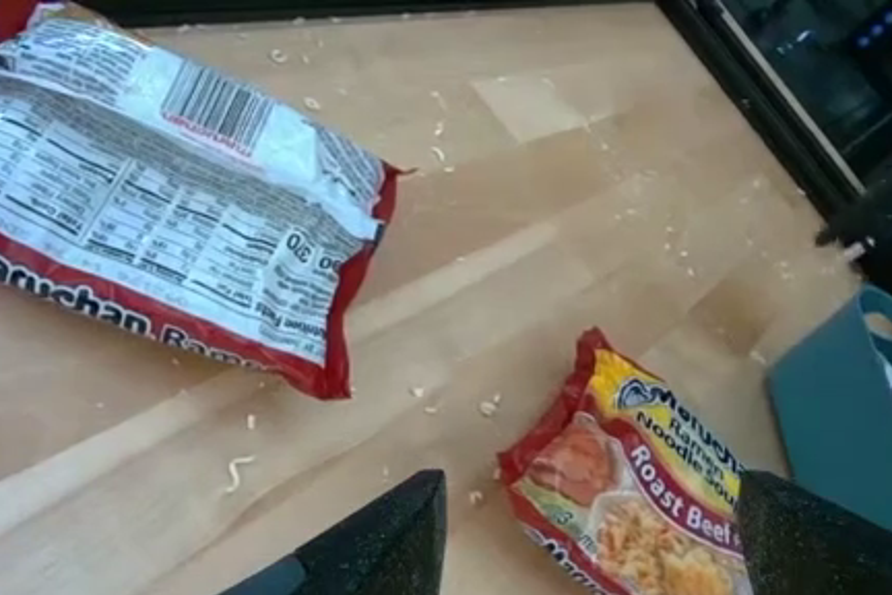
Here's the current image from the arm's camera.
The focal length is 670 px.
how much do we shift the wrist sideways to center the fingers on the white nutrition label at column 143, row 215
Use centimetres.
13.1 centimetres to the left
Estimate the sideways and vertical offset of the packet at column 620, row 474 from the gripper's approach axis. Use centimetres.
2.7 centimetres to the right and 7.6 centimetres down
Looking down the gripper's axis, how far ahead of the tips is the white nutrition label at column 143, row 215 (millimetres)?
115 millimetres
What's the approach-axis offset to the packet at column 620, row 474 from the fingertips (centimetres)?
14.9 centimetres
